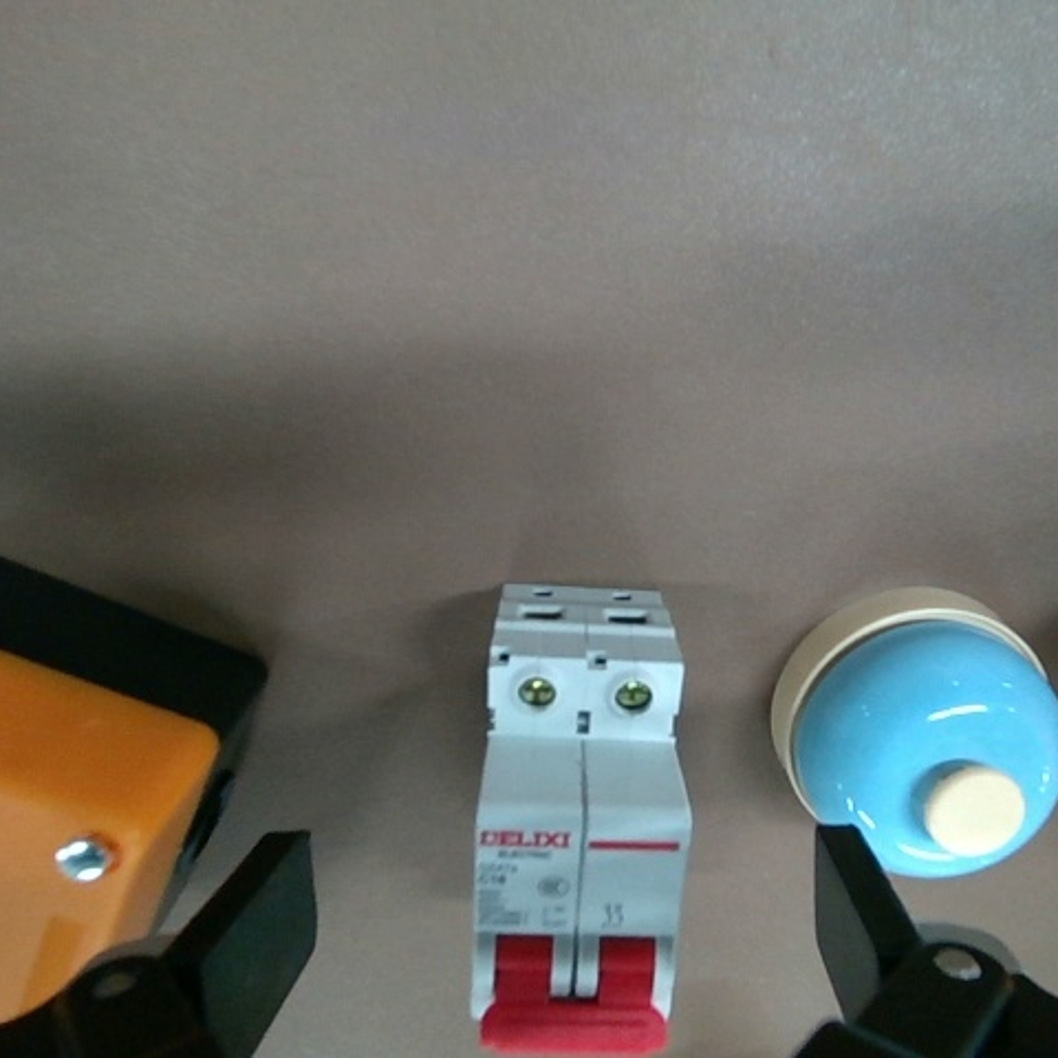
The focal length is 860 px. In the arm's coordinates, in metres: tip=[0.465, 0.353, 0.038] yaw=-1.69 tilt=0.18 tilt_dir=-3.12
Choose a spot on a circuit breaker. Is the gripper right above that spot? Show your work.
Circuit breaker: pixel (583, 847)
Where the gripper would land: (564, 842)
Error right in the picture ≈ 0.004 m
Error up in the picture ≈ 0.015 m
Picture right, in the arm's axes = (cos(yaw), sin(yaw)) = (cos(-1.69), sin(-1.69)) = (-0.119, -0.993)
Picture up, in the arm's axes = (-sin(yaw), cos(yaw)) = (0.993, -0.119)
Move = error right × picture right + error up × picture up = 0.004 × (-0.119, -0.993) + 0.015 × (0.993, -0.119) = (0.014, -0.006) m
New position = tip + move = (0.465, 0.353) + (0.014, -0.006) = (0.479, 0.347) m
Distance to move = √(0.014² + (-0.006)²) = 0.015 m
Lined up (within 0.02 m)? 0.015 < 0.02, so yes
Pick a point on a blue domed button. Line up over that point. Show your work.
Blue domed button: pixel (924, 737)
Where the gripper would land: (564, 842)
Error right in the picture ≈ 0.072 m
Error up in the picture ≈ 0.015 m
Picture right, in the arm's axes = (cos(yaw), sin(yaw)) = (cos(-1.69), sin(-1.69)) = (-0.119, -0.993)
Picture up, in the arm's axes = (-sin(yaw), cos(yaw)) = (0.993, -0.119)
Move = error right × picture right + error up × picture up = 0.072 × (-0.119, -0.993) + 0.015 × (0.993, -0.119) = (0.006, -0.073) m
New position = tip + move = (0.465, 0.353) + (0.006, -0.073) = (0.471, 0.280) m
Distance to move = √(0.006² + (-0.073)²) = 0.073 m
Lined up to begin with (within 0.02 m)? 0.073 ≥ 0.02, so no
